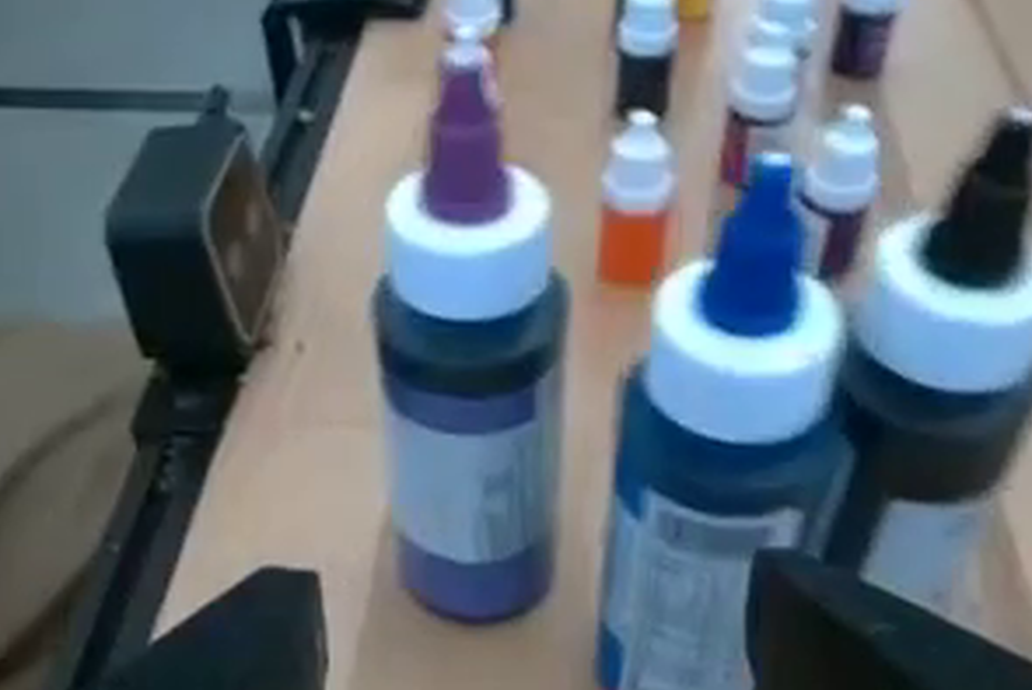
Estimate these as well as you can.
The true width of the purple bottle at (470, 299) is 3.2 cm.
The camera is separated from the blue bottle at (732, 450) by 16.9 cm.
